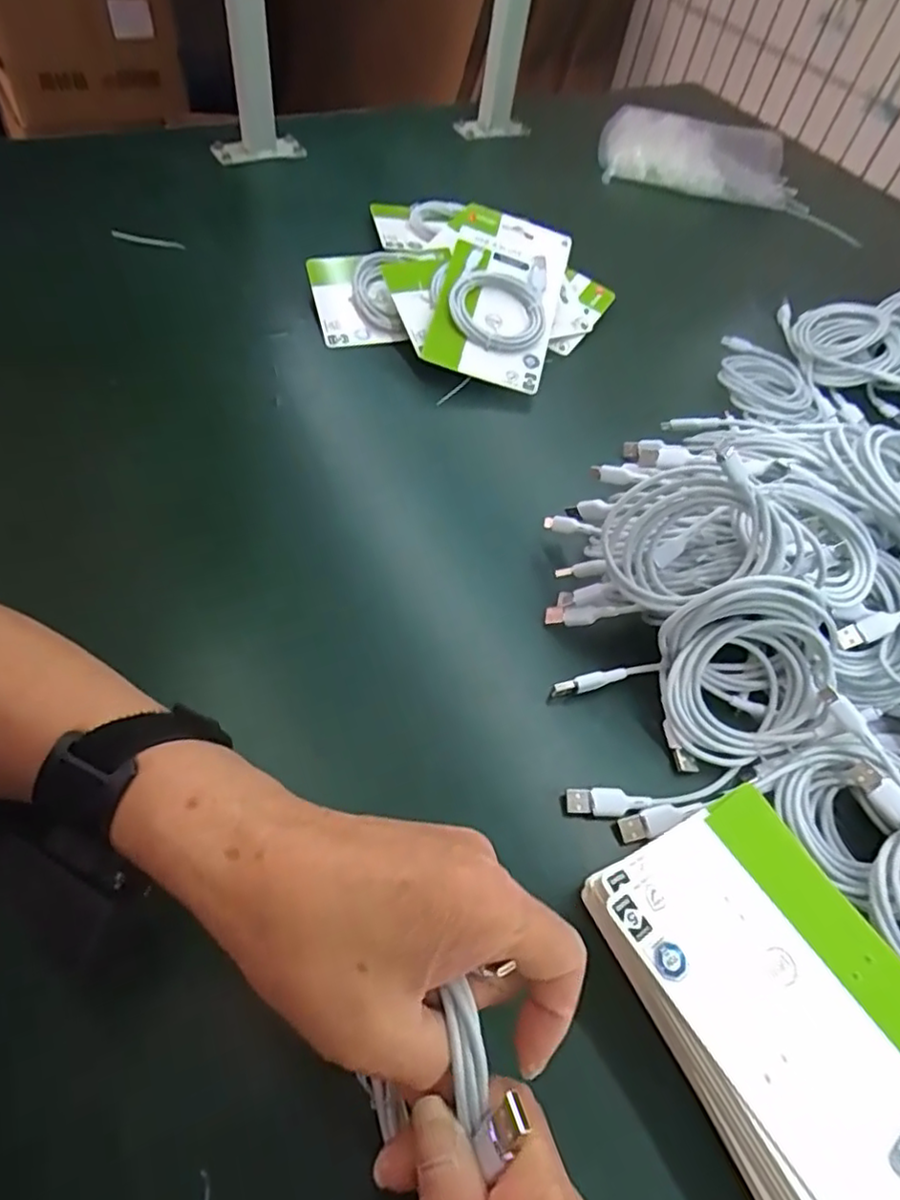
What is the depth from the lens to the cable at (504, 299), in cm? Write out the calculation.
Edge pixels: (509, 215), (471, 378)
Physical size across the view ≈ 14.3 cm
Size in pixels = sqrt((509 - 471)^2 + (378 - 215)^2) = 167 px
Focal length ≈ 640 px
Depth = focal length * physical size / size in pixels = 640 * 14.3 / 167 = 54.8 cm
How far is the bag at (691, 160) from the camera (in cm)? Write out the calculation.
Edge pixels: (598, 155), (795, 192)
Physical size across the view ≈ 23.7 cm
Size in pixels = sqrt((795 - 598)^2 + (192 - 155)^2) = 200 px
Depth = focal length * physical size / size in pixels = 640 * 23.7 / 200 = 75.8 cm
